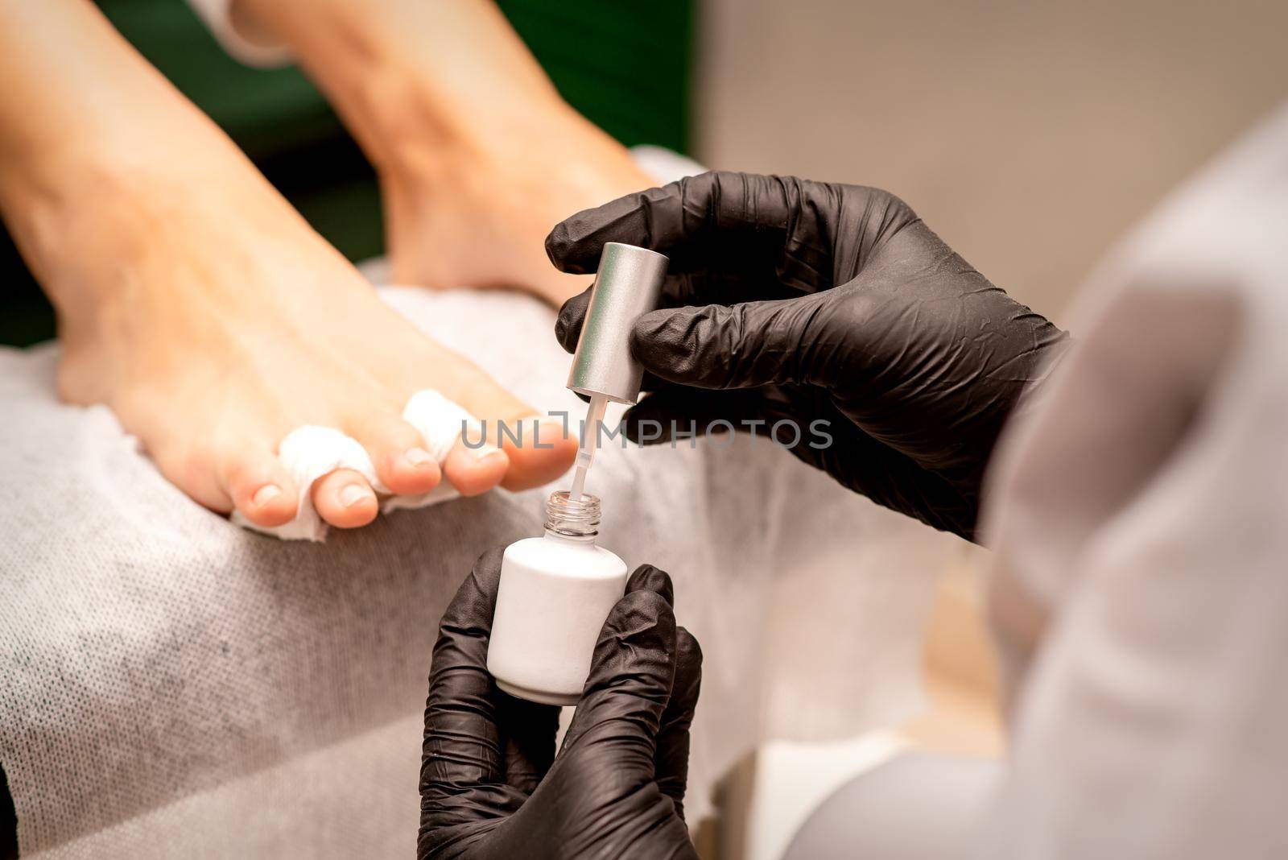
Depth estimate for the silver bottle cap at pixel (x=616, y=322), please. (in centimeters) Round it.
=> Somewhere near 31 centimeters.
